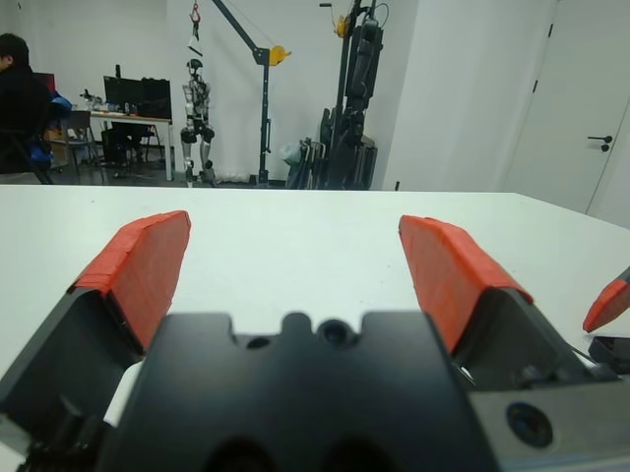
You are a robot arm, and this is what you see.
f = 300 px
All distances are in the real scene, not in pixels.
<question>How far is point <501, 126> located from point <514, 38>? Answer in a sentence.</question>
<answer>The direct distance between point <501, 126> and point <514, 38> works out to 0.51 m.</answer>
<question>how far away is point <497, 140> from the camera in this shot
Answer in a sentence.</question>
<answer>In this image, the depth of point <497, 140> is roughly 2.00 m.</answer>
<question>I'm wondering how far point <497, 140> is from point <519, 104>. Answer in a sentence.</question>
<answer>Point <497, 140> lies at a distance from point <519, 104> of about 0.24 m.</answer>
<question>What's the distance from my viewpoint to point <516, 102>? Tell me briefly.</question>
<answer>Along the camera's viewing axis, point <516, 102> is 1.91 m out.</answer>
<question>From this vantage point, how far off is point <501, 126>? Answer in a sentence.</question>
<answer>The distance from the camera to point <501, 126> comes out to 1.97 m.</answer>
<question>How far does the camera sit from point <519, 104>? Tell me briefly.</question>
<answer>Along the camera's viewing axis, point <519, 104> is 1.92 m out.</answer>
